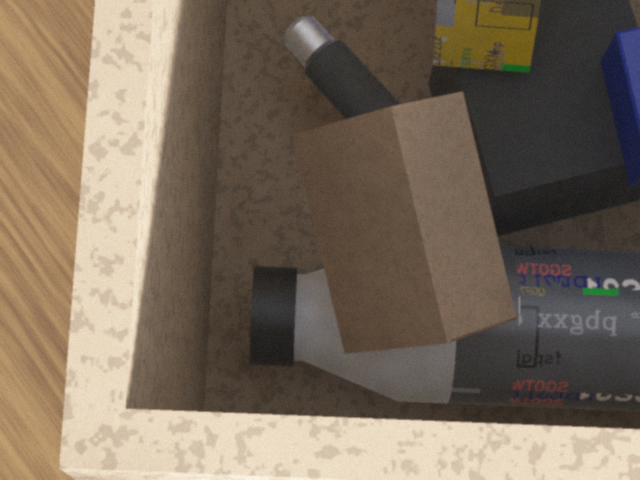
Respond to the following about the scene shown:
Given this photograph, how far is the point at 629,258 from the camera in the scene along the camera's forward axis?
1.548 ft

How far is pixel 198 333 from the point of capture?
18.07 inches

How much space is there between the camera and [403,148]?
0.407 metres

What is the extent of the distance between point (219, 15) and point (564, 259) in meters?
0.130

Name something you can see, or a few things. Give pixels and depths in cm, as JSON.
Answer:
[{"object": "box", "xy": [405, 226], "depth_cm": 41.1}, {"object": "block", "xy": [549, 120], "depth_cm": 46.5}]

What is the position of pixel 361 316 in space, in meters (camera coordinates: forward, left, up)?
(0.432, -0.011, -0.021)

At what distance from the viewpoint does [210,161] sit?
0.481 meters

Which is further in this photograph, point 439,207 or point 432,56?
point 432,56

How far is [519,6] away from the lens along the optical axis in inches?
17.07

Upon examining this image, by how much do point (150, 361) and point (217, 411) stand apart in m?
0.179

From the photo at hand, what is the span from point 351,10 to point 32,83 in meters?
0.109

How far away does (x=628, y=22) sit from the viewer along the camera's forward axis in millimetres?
473

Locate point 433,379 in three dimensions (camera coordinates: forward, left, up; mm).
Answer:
(464, -33, -41)

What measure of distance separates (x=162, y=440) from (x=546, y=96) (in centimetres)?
22.3

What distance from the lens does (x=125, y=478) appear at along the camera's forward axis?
0.961ft

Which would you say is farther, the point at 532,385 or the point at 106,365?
the point at 532,385

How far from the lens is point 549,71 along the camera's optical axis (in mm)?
468

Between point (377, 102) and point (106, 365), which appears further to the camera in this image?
point (377, 102)
